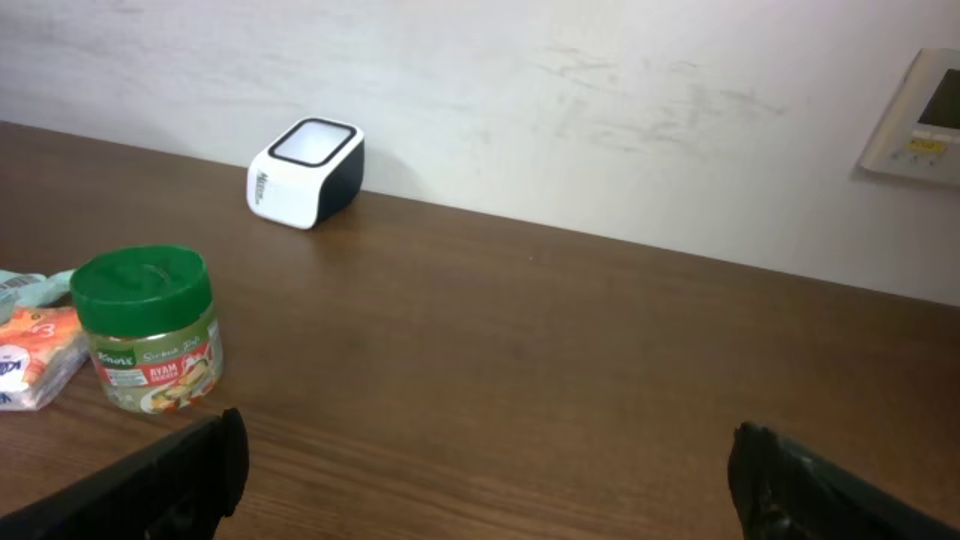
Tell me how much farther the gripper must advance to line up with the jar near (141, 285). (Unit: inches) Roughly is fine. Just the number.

7

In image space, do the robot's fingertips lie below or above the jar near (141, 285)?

below

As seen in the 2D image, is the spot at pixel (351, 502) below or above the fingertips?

below

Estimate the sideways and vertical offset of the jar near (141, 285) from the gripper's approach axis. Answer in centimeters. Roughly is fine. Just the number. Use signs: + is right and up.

(-19, -5)

